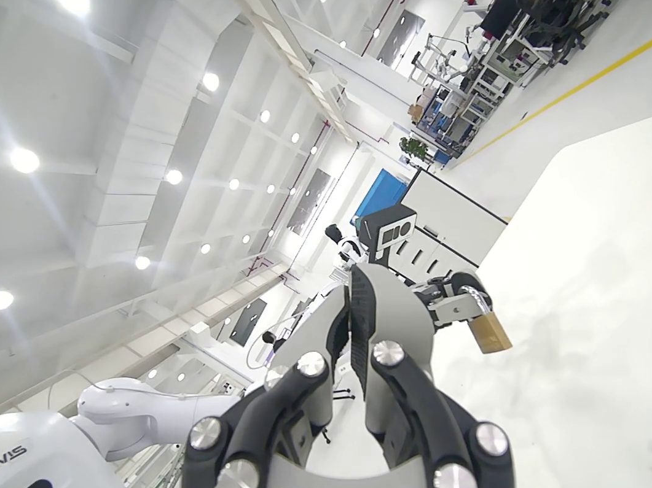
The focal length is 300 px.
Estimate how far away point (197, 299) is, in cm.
587.3
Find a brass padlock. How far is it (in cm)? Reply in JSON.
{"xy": [488, 333], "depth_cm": 24.9}
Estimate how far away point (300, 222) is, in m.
6.537
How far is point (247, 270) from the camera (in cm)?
678.5
